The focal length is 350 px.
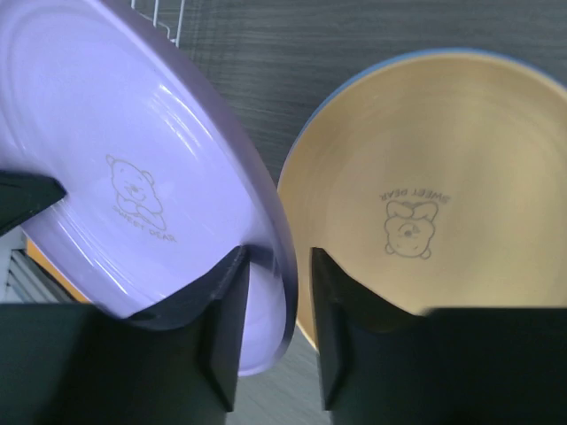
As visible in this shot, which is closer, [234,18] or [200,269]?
[200,269]

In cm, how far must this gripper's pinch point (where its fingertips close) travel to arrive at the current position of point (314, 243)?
11.8

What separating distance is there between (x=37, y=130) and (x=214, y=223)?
0.113 meters

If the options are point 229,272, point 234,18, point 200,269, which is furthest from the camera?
point 234,18

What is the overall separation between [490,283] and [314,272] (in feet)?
0.464

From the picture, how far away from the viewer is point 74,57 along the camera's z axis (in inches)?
5.29

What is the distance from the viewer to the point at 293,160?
258 millimetres

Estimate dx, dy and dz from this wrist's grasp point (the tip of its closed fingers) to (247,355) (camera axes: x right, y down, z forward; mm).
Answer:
(-15, 51, 16)

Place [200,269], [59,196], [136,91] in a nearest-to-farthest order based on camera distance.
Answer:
1. [136,91]
2. [200,269]
3. [59,196]

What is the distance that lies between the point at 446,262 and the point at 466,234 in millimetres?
21

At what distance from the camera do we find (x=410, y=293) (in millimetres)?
225

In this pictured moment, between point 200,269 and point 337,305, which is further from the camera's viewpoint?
point 200,269

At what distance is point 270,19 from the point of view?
12.41 inches

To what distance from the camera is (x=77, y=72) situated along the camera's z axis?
139 millimetres

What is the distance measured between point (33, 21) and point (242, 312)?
0.137 metres

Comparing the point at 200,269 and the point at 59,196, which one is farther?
the point at 59,196

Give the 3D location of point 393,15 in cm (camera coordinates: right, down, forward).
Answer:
(7.9, -14.3, 25.0)

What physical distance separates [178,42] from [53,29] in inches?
11.30

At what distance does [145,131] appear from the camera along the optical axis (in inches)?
5.54

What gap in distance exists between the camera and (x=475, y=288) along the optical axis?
20.7 centimetres

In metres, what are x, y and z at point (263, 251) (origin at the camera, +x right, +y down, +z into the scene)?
(-0.008, 0.015, 0.137)

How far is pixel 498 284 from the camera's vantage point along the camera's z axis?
0.199m

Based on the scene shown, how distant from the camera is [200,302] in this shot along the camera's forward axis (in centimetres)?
8.4

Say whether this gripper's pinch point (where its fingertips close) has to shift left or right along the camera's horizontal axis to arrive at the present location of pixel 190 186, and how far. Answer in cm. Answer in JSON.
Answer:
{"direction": "left", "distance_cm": 3.7}

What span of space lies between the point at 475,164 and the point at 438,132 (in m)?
0.029

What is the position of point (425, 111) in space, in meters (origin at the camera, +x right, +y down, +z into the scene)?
(0.087, -0.063, 0.214)

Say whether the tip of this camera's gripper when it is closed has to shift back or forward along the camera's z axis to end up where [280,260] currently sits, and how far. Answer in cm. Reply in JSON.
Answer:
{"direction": "back", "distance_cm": 3.3}
